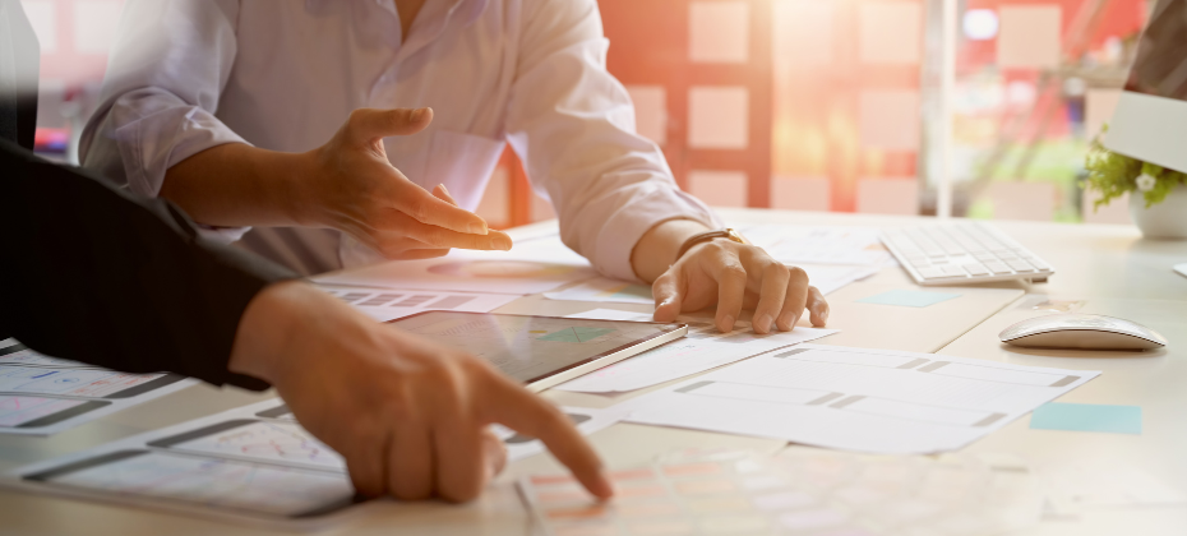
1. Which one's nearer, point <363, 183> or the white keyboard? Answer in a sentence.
In the comparison between point <363, 183> and the white keyboard, the closer to the camera is point <363, 183>.
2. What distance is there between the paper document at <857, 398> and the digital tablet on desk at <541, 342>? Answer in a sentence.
The 3D distance between the paper document at <857, 398> and the digital tablet on desk at <541, 342> comes to 24.7 cm.
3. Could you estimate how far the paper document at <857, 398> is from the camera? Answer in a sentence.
The camera is separated from the paper document at <857, 398> by 87.2 cm.
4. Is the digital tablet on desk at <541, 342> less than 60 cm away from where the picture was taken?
No.
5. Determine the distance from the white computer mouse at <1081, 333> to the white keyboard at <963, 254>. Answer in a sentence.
Measured point to point, the white computer mouse at <1081, 333> and the white keyboard at <963, 254> are 41.5 cm apart.
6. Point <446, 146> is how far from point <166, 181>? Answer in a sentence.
The distance of point <166, 181> from point <446, 146> is about 34.9 cm.
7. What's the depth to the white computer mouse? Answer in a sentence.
The white computer mouse has a depth from the camera of 99.7 cm.
